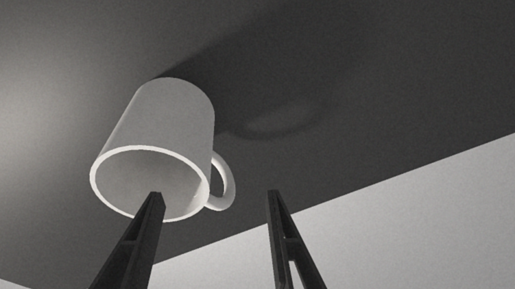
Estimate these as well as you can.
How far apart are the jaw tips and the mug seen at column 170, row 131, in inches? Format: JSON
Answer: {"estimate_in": 2.3}
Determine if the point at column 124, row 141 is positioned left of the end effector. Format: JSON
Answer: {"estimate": true}
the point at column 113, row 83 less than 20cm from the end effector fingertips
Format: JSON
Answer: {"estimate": true}
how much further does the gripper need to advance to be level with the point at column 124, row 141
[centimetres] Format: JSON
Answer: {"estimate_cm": 3.8}
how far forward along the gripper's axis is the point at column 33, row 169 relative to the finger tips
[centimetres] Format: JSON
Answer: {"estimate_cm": 11.5}
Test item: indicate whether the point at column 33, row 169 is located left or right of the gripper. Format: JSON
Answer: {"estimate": "left"}
